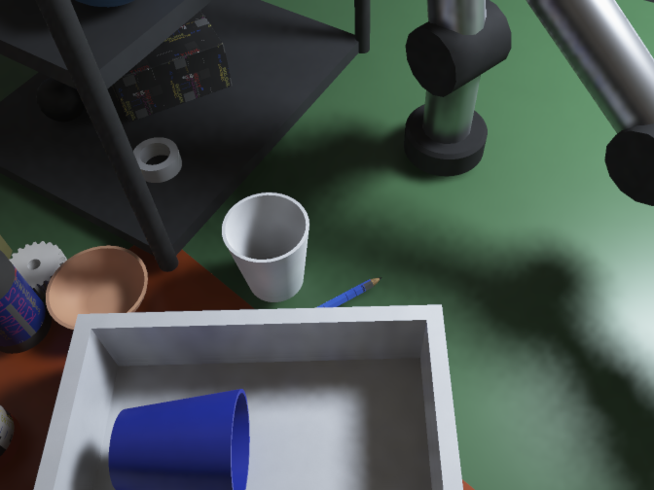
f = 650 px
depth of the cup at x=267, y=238 63.8 cm
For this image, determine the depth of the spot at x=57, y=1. 41.0 cm
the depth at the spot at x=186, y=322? 53.8 cm
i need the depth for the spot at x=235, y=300 63.5 cm
